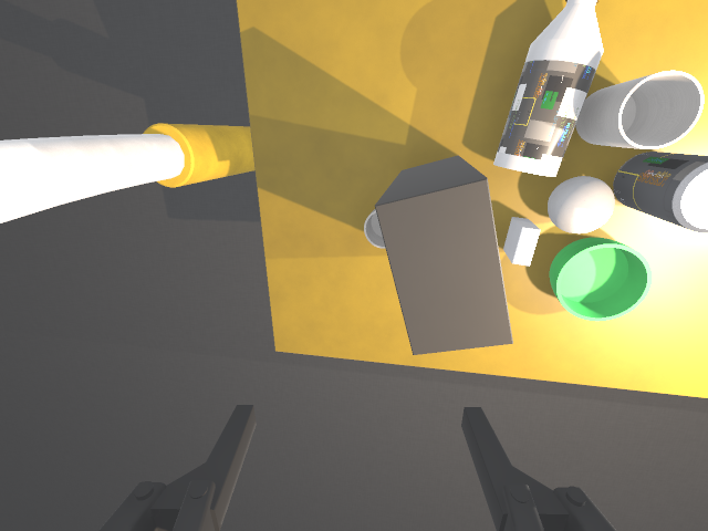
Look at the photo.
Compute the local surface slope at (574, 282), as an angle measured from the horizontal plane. About 0 degrees
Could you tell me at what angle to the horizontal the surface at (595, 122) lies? About 89 degrees
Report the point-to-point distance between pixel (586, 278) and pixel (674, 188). About 7 inches
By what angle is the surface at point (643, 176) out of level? About 90 degrees
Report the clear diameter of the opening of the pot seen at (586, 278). About 4 inches
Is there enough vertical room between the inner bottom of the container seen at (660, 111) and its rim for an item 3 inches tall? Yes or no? Yes
